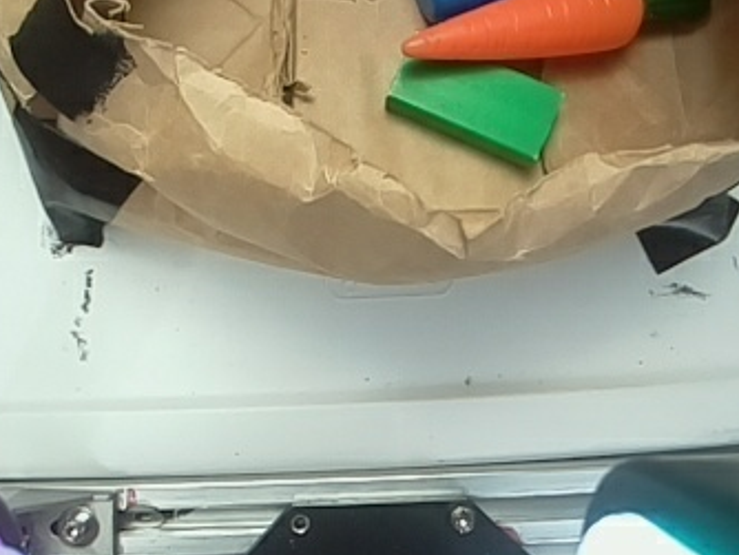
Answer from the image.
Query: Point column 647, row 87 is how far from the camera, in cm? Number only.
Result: 30.0
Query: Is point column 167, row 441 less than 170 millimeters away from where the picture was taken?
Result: no
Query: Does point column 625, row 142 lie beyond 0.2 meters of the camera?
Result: yes
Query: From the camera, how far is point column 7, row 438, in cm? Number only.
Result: 26.7
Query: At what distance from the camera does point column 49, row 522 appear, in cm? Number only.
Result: 26.1
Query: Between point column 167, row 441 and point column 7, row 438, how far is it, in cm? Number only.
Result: 6.2
